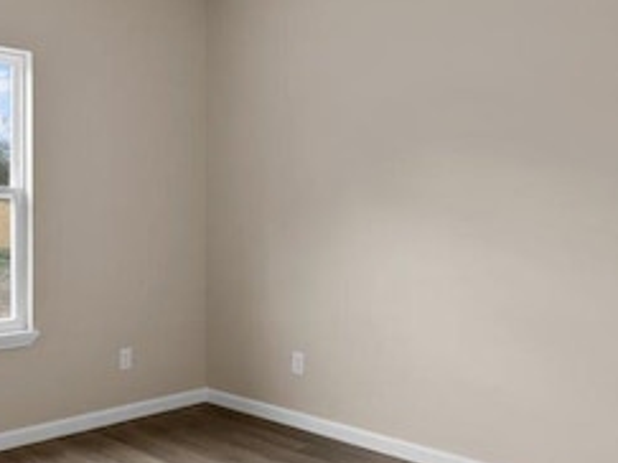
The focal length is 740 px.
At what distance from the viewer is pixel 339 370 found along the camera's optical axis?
13.6 feet

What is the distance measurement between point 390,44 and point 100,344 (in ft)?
7.55

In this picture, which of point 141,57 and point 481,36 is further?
point 141,57

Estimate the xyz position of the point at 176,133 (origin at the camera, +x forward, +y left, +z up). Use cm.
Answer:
(458, 85, 62)

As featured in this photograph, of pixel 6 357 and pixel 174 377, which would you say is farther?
pixel 174 377

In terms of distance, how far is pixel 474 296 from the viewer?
366 cm

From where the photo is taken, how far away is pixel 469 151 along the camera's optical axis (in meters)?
3.68

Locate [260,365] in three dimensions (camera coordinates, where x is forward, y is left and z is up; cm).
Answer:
(453, 32, -81)

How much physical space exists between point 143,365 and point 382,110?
205 centimetres

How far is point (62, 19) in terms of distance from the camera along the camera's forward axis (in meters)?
3.90

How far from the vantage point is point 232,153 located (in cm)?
464

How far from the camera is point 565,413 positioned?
342cm

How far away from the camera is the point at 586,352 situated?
336 centimetres

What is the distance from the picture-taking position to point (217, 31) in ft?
15.4

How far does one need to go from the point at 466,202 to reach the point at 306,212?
3.15ft

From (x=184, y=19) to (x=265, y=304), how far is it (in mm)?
1874

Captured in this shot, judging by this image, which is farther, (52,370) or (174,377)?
(174,377)

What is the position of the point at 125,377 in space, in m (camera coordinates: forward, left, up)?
(4.31, 1.11, -0.88)

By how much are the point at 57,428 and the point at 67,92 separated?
1.87 metres

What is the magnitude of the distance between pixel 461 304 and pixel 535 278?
367 millimetres

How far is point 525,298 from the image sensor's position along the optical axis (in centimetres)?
352
